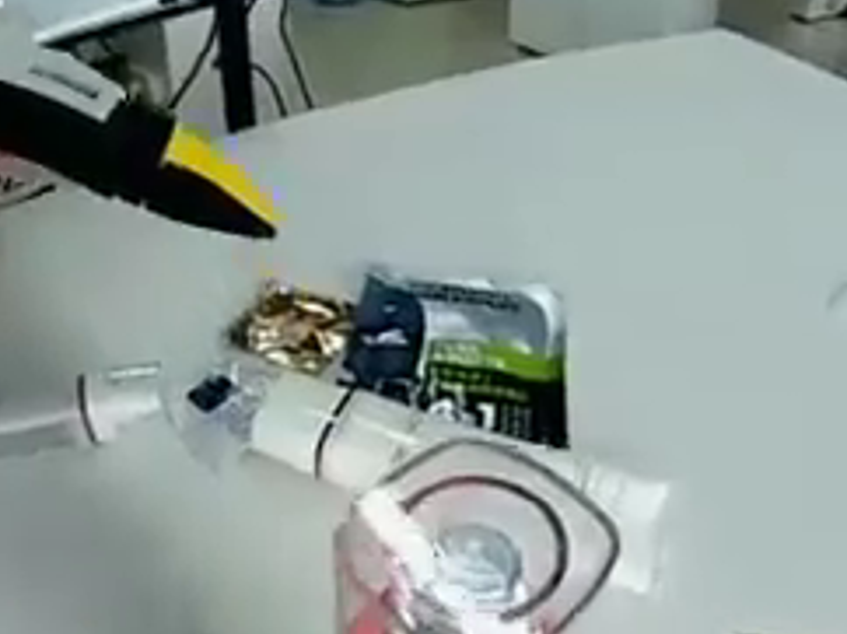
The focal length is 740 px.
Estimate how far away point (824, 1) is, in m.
3.194
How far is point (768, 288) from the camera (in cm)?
43.0
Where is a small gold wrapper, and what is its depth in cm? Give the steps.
Pixel: (299, 331)
Edge pixels: (247, 314), (348, 342)
Apparent size = sqrt((348 - 247)^2 + (342 - 314)^2) = 105 px
Real size: about 6.0 cm
Distance = focal length * real size / apparent size = 740 * 6.0 / 105 = 42.3 cm
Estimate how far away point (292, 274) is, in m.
0.448
